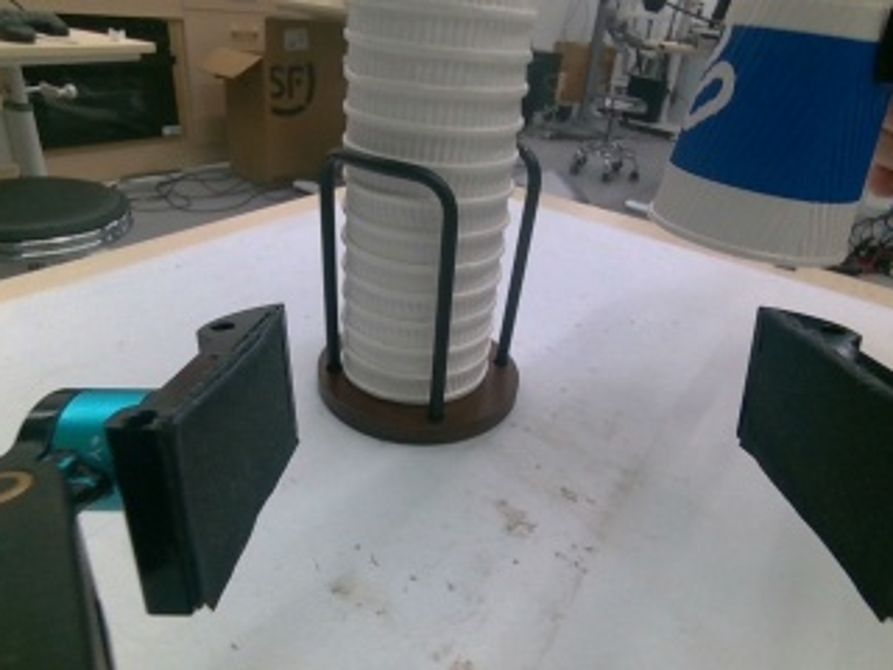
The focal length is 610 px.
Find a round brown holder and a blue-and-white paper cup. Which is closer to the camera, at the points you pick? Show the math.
Round brown holder: pixel (439, 422), depth ~ 28.7 cm
Blue-and-white paper cup: pixel (774, 152), depth ~ 20.4 cm
Comparison: 20.4 < 28.7
Closer to the camera: blue-and-white paper cup
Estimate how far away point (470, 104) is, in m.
0.231
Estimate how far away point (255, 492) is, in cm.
8.4
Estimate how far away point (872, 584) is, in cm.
6.5
